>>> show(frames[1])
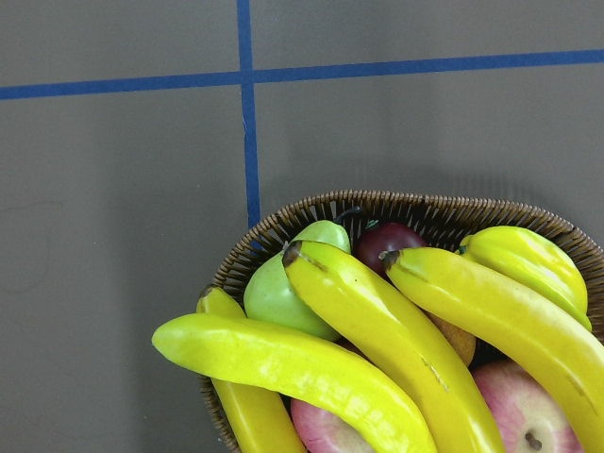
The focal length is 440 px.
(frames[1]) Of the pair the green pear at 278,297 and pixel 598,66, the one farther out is pixel 598,66.
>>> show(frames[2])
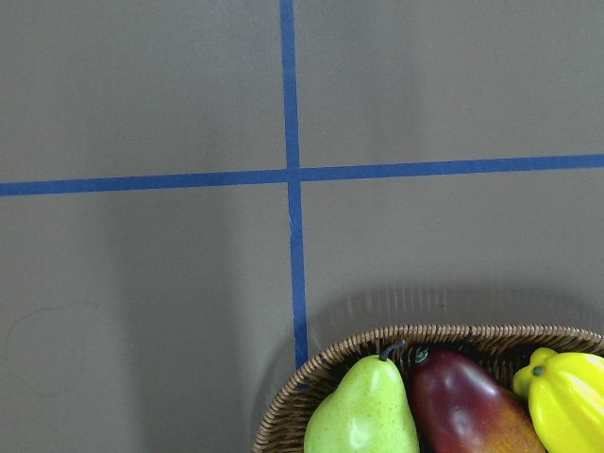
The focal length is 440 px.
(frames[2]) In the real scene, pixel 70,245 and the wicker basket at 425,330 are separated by 10.7 inches, point to point.
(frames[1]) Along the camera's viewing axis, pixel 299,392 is 9.6 inches out.
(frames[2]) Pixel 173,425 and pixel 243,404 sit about 2.3 inches from each other.
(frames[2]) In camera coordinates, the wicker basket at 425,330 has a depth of 11.8 inches.
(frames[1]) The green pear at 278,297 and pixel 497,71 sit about 9.7 inches from each other.
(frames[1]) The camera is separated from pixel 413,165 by 13.6 inches.
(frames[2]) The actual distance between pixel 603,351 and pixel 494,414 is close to 3.7 inches.
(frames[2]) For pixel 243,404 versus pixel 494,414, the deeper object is pixel 243,404.
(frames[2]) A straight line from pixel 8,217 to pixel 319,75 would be 10.3 inches long.
